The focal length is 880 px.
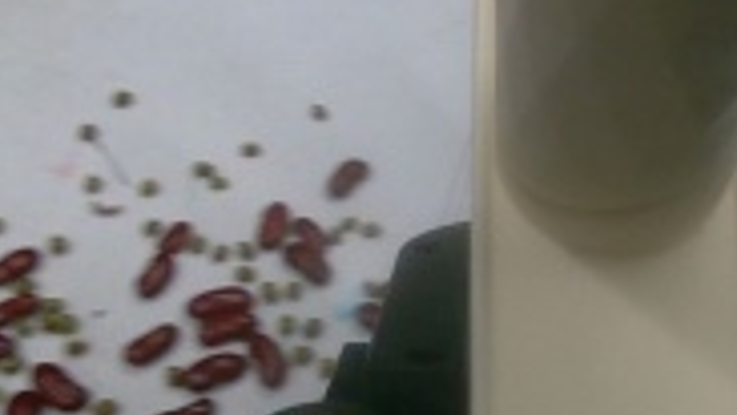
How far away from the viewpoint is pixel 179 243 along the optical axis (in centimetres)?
25.5

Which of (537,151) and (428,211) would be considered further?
(428,211)

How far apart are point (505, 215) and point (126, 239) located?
0.185 metres

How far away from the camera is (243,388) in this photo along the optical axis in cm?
22.6

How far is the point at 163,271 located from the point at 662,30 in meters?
0.201

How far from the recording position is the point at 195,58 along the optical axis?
31.0 cm

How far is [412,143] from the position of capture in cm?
29.0

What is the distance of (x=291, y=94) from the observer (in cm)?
30.1

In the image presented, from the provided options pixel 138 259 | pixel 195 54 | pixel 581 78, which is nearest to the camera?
pixel 581 78

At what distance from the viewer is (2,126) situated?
283 millimetres

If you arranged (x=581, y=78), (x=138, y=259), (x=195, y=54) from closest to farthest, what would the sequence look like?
(x=581, y=78) < (x=138, y=259) < (x=195, y=54)

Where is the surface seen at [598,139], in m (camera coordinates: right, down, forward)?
(0.021, -0.006, 0.078)

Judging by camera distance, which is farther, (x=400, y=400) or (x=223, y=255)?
(x=223, y=255)

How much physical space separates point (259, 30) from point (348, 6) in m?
0.035

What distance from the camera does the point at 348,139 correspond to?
28.9 centimetres

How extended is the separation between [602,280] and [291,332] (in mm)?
163

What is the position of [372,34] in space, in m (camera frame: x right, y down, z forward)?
(0.003, -0.062, 0.324)

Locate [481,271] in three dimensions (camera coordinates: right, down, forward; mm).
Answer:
(11, 6, 86)

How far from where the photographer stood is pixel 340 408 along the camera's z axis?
0.076 m

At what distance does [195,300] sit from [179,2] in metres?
0.131

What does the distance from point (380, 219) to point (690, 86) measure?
7.83 inches

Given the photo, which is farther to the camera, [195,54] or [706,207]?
[195,54]

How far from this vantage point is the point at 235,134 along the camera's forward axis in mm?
287
